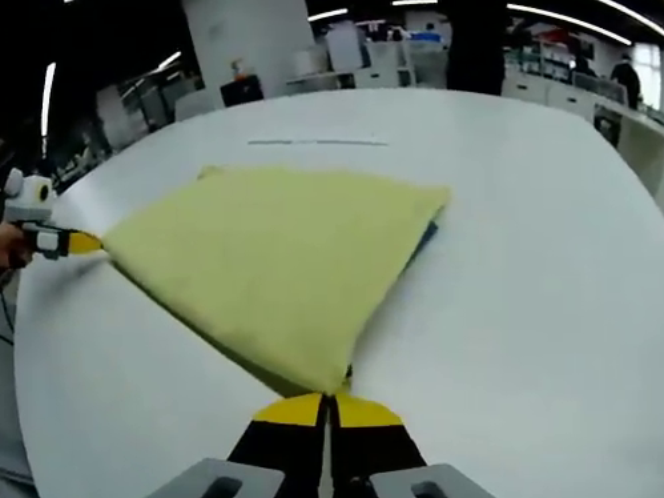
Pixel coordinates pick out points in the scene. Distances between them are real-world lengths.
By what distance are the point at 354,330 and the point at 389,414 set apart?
0.197 feet

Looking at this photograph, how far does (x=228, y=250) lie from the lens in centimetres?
21.7

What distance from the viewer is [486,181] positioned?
27.2cm

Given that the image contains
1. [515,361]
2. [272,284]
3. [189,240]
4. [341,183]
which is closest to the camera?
[515,361]

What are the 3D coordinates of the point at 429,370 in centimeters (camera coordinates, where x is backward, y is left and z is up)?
(-13.1, -5.1, -6.2)

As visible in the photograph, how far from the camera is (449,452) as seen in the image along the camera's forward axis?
95mm

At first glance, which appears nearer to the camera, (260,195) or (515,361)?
(515,361)

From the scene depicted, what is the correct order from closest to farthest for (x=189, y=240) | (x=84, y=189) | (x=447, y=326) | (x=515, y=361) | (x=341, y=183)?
(x=515, y=361)
(x=447, y=326)
(x=189, y=240)
(x=341, y=183)
(x=84, y=189)

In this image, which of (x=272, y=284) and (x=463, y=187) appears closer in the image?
(x=272, y=284)

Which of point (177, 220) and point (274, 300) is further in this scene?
point (177, 220)

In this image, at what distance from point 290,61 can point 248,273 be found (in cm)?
320.9

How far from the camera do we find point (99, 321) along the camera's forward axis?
0.192m

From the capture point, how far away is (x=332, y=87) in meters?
2.977

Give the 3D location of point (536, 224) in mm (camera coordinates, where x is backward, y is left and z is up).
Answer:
(-205, -184, 24)

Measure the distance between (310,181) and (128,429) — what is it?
0.908ft

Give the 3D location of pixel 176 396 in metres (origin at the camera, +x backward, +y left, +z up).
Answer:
(-0.133, 0.092, -0.087)

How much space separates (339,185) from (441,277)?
0.144 m

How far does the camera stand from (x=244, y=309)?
6.53 inches

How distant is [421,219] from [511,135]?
1.154 feet

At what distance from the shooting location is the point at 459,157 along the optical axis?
329 millimetres

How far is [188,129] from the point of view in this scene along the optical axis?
995 mm

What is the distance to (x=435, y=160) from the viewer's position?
32.9 cm

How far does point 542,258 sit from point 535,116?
572 millimetres
